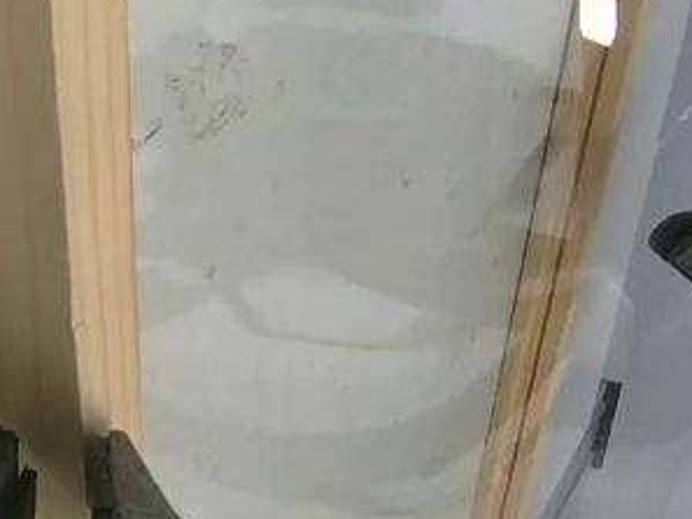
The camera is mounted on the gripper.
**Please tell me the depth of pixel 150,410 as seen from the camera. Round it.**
20 cm

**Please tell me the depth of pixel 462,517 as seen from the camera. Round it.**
52 cm

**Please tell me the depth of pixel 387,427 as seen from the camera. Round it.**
35 cm

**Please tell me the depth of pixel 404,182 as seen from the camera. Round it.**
29 cm

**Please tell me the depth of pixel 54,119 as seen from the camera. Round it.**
12 cm

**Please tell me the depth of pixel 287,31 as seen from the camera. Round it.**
20 cm

